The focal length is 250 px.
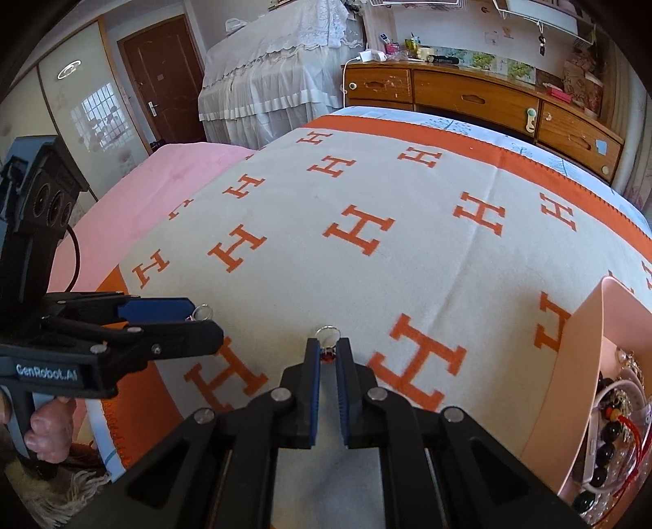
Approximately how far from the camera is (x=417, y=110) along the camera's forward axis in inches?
30.92

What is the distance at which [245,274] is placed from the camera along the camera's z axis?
0.187 m

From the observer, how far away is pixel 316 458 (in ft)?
0.331

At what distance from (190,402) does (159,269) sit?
154 mm

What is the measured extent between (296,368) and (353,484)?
0.219ft

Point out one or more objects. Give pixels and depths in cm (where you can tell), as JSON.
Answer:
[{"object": "H-patterned blanket", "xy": [366, 195], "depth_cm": 22.0}, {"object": "pink open box", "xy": [582, 358]}, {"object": "wooden dresser", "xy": [468, 94], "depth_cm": 58.3}, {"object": "red stone", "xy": [328, 355], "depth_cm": 12.9}]

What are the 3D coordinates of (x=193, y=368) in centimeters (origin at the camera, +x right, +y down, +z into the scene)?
(-9.0, 5.9, 14.4)

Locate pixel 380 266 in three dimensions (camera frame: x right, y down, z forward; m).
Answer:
(0.037, -0.010, 0.166)

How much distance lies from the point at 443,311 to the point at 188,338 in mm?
142

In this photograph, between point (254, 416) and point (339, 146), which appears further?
point (339, 146)

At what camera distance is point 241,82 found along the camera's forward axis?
3.691ft

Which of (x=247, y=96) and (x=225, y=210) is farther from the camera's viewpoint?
(x=247, y=96)

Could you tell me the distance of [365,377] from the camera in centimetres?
9.3

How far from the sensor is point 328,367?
0.130 meters

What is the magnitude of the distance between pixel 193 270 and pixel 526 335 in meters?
0.262

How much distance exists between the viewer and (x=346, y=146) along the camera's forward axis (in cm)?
30.0

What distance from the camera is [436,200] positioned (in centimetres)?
19.9

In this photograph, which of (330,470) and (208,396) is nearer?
(330,470)
